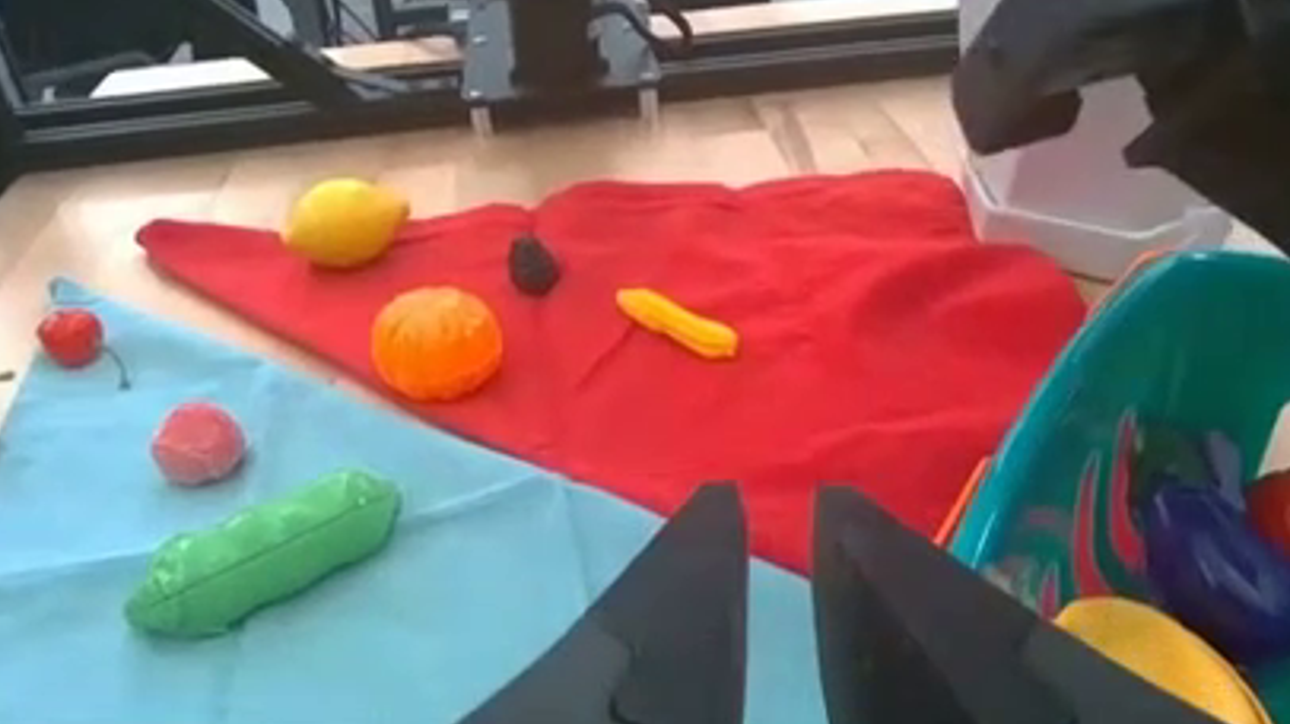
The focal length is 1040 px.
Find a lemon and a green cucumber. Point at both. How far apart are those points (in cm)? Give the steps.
Lemon: pixel (344, 217), depth ≈ 50.1 cm
Green cucumber: pixel (233, 566), depth ≈ 32.6 cm
Difference across the image ≈ 14.0 cm
Depth difference = 50.1 − 32.6 = 17.5 cm
Distance = √(difference across the image² + depth difference²) = √(14.0² + 17.5²) = 22.4 cm
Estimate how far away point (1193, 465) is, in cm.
30.3
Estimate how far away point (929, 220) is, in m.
0.519
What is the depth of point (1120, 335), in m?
0.281
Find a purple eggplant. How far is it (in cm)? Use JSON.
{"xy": [1228, 582], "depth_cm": 28.3}
